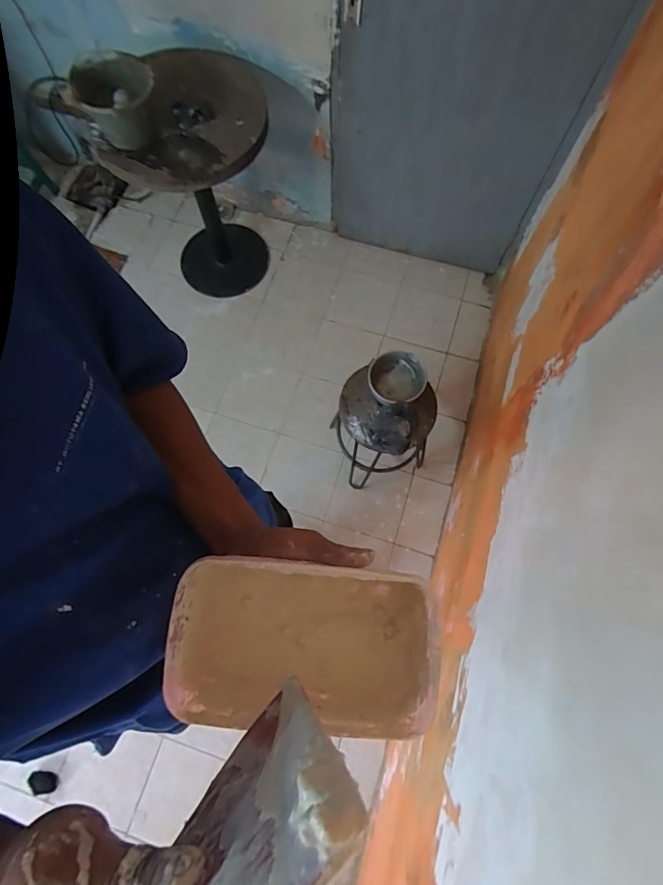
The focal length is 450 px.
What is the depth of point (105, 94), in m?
1.285
